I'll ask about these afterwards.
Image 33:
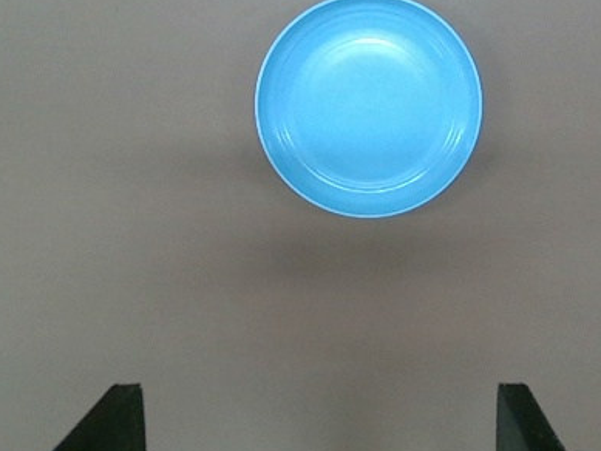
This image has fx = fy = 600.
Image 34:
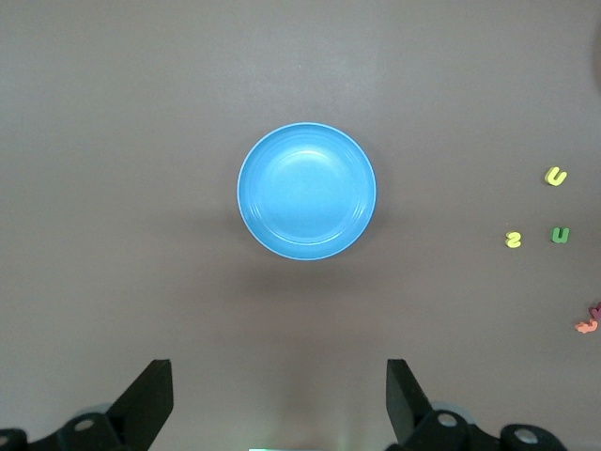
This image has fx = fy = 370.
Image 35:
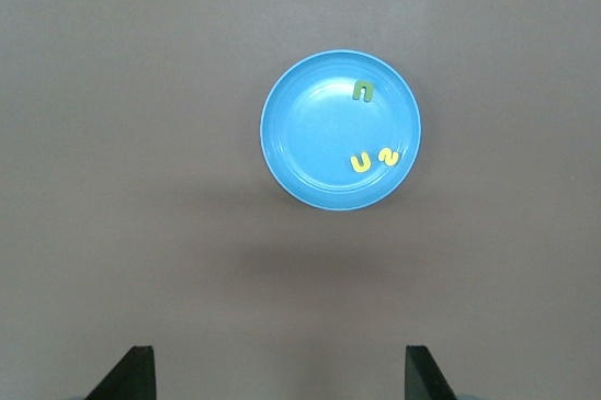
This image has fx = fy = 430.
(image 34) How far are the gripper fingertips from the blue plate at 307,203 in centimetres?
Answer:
38.7 centimeters
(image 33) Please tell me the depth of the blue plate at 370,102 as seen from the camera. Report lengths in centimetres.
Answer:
53.6 centimeters
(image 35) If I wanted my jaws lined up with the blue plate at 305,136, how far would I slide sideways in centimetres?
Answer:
0.6 centimeters right
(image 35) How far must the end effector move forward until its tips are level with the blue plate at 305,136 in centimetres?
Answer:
38.7 centimeters
